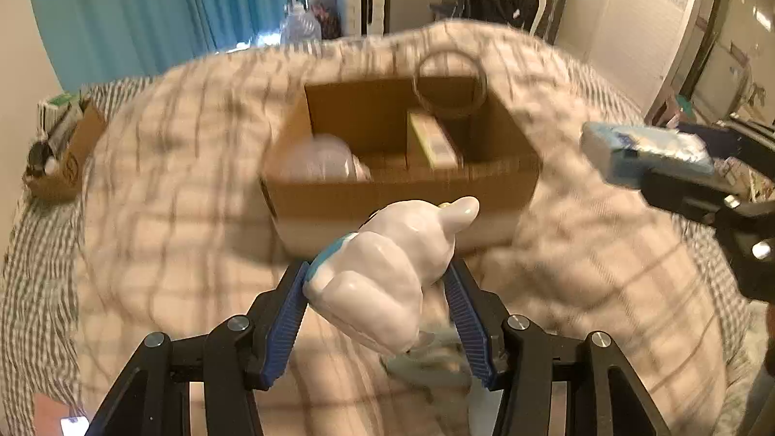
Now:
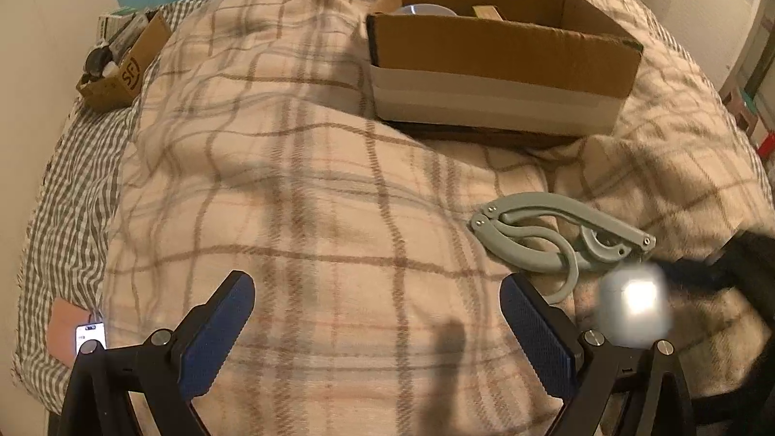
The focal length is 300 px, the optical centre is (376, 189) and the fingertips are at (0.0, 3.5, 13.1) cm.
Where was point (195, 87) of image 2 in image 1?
[128, 223]
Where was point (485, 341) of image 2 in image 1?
out of view
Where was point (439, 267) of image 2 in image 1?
[341, 403]
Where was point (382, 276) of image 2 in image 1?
[292, 418]
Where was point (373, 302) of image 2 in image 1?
out of view
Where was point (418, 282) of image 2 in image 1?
[325, 417]
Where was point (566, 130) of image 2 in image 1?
[466, 245]
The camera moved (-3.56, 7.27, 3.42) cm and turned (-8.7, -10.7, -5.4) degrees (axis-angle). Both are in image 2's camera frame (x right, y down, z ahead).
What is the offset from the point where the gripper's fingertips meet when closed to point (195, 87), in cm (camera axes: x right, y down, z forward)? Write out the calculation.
In image 1: (128, 223)
Lens distortion: too large to triangulate
Estimated depth: about 22.7 cm
Right of the camera: about -16.6 cm
Down from the camera: about -9.4 cm
From the fingertips = (right, down, depth) - fingertips = (-16.6, -9.4, 22.7) - (0.0, 3.5, 13.1) = (-16.6, -12.9, 9.6) cm
Between the fingers? no
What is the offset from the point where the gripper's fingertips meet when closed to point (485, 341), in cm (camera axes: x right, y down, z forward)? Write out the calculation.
In image 1: out of view, so can't triangulate
Estimated depth: about 13.9 cm
Right of the camera: about 5.9 cm
Down from the camera: about 8.2 cm
From the fingertips = (right, down, depth) - fingertips = (5.9, 8.2, 13.9) - (0.0, 3.5, 13.1) = (5.9, 4.7, 0.8) cm
Between the fingers? no
